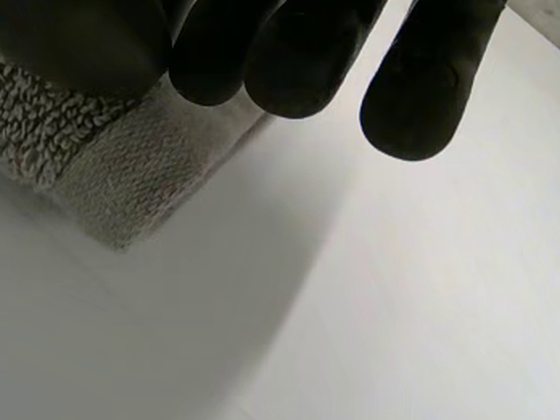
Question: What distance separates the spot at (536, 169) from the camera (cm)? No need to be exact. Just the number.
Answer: 34

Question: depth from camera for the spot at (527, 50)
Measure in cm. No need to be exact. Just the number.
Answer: 51

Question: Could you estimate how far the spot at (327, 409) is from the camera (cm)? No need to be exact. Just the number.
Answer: 16

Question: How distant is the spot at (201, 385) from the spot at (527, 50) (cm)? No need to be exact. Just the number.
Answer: 45

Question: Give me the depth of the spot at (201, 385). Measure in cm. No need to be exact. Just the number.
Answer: 14

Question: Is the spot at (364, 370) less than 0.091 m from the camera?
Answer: Nope

